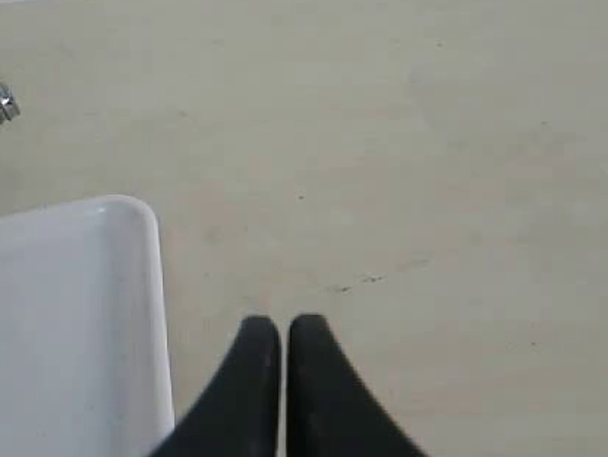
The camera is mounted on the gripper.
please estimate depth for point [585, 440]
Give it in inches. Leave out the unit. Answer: 11.2
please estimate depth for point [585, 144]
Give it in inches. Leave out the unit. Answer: 16.3
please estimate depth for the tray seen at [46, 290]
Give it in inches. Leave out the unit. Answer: 14.5
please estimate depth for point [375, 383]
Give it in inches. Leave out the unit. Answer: 12.2
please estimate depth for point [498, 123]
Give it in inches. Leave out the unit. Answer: 17.2
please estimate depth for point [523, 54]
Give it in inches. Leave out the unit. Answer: 19.3
